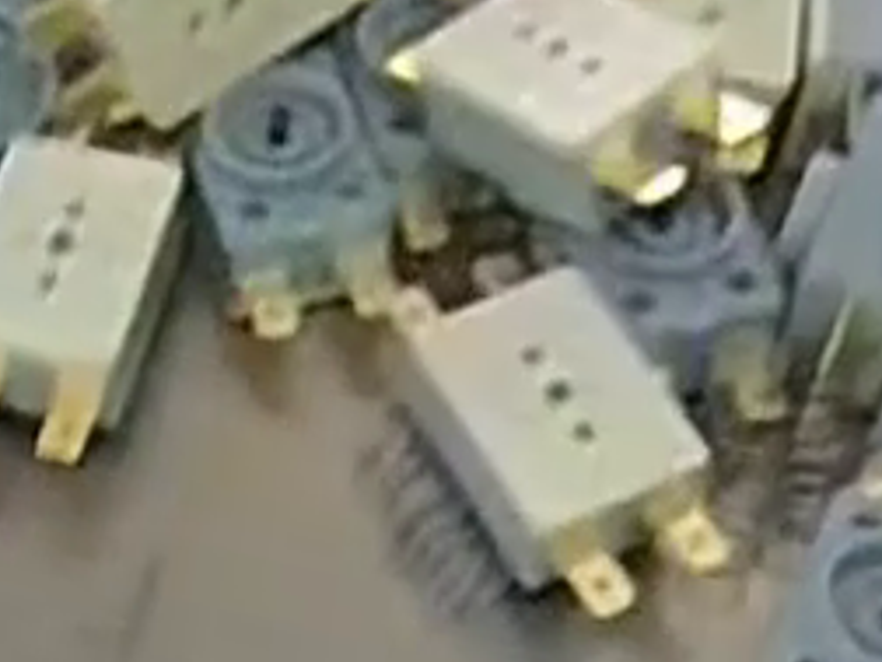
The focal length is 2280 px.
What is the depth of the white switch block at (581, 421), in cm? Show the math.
Edges: (439, 312), (624, 612)
Actual span ≈ 4.9 cm
Apparent span = √((624 - 439)² + (612 - 312)²) = 352 px
Distance from the camera = focal length × actual span / apparent span = 2280 × 4.9 / 352 = 31.7 cm
